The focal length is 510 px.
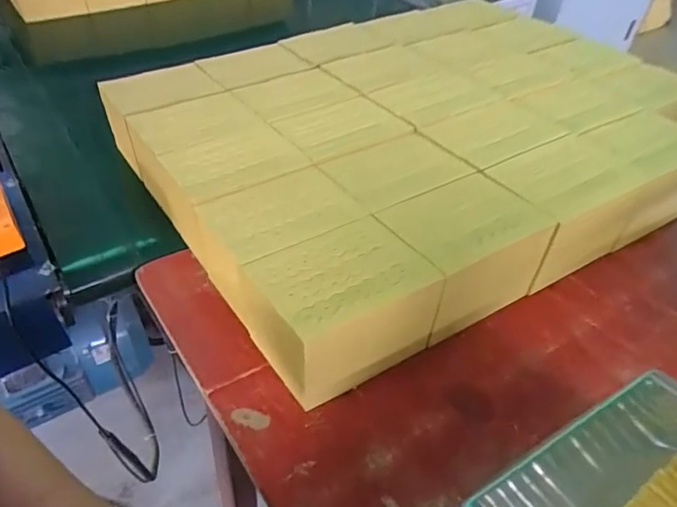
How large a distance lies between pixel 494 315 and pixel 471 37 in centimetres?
58.0

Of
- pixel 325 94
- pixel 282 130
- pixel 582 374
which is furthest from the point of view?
pixel 325 94

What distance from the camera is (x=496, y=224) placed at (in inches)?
22.62

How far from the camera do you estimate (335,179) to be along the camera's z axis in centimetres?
62.3

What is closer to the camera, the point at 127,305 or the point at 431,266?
the point at 431,266

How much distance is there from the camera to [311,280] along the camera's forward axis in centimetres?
49.3

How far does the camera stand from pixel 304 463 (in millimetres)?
463

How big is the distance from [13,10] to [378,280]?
127.7cm

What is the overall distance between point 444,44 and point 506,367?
0.597m

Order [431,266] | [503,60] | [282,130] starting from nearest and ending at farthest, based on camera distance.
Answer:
[431,266] → [282,130] → [503,60]

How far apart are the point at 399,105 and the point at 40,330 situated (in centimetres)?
56.9

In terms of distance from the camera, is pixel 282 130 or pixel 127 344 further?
pixel 127 344

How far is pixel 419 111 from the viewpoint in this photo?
76.4 centimetres

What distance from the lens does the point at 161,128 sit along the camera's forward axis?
26.47 inches

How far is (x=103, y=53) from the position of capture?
4.571 ft

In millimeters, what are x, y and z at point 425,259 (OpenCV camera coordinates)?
(84, 7, 522)

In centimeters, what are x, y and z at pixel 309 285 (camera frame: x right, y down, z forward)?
(-2.9, 3.1, 48.9)

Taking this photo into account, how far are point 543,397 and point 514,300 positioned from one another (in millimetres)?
127

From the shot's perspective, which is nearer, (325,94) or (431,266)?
(431,266)

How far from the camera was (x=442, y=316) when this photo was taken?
560 mm

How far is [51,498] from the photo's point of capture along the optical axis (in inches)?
10.35

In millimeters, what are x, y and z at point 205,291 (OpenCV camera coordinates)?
(-163, 47, 611)

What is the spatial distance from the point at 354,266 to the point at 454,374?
16.5cm
